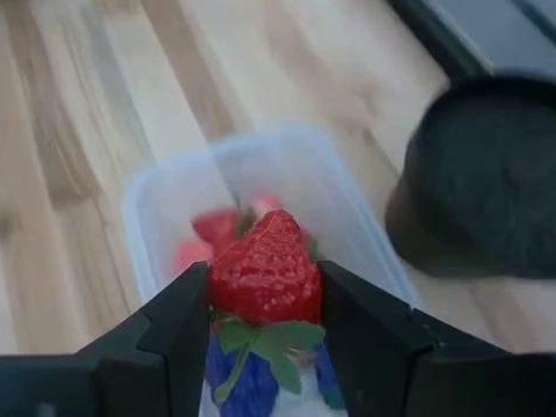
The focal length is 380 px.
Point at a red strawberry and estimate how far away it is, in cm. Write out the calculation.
Pixel: (265, 279)
Edge pixels: (210, 269), (313, 265)
Apparent span = √((313 - 210)² + (269 - 265)²) = 103 px
Actual span ≈ 2.6 cm
Distance from the camera = focal length · actual span / apparent span = 380 · 2.6 / 103 = 9.6 cm
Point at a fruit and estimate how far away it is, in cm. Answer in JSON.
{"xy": [194, 249], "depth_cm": 25.1}
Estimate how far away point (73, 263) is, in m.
0.27
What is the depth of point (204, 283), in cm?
9.0
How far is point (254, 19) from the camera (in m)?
0.37
